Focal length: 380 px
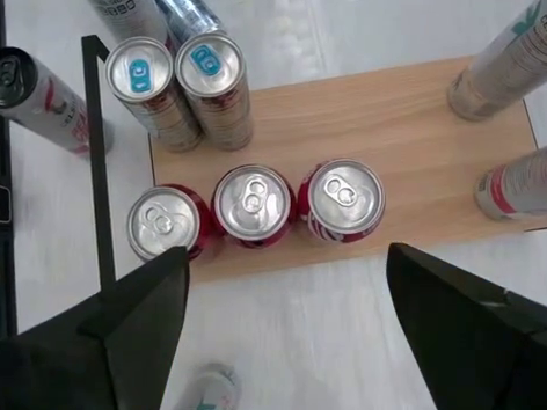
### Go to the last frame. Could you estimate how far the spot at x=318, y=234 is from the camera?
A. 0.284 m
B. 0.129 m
A

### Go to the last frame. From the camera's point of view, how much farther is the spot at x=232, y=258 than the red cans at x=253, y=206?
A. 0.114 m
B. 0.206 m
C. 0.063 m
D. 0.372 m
A

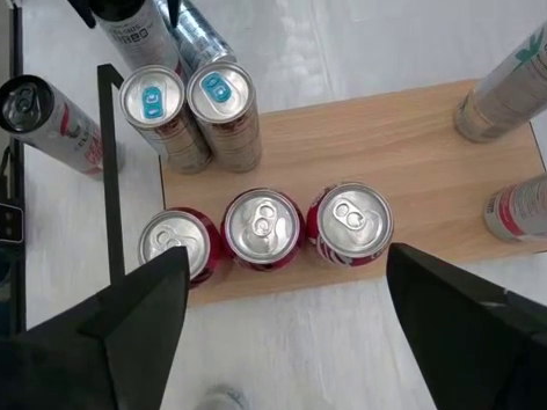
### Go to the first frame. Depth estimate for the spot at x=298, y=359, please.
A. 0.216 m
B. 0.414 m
B

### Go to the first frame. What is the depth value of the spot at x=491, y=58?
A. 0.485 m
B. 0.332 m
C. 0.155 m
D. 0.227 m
B

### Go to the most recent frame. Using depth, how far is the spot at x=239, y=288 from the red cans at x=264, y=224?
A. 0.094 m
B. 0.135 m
B

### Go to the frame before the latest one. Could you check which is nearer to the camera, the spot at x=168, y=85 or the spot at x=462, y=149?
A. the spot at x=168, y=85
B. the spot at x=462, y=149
A

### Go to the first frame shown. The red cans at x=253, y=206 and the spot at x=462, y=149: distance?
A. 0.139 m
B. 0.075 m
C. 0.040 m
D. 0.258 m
D

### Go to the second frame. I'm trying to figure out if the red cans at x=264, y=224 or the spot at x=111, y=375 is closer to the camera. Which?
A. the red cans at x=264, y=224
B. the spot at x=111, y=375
B

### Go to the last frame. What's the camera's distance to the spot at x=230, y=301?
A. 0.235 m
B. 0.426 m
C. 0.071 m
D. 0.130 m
B

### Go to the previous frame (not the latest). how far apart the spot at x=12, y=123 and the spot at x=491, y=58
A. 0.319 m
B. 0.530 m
B

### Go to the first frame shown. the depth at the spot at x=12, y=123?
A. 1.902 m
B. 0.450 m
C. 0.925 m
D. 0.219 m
B

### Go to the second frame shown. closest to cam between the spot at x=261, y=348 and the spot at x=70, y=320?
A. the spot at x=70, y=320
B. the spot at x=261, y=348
A

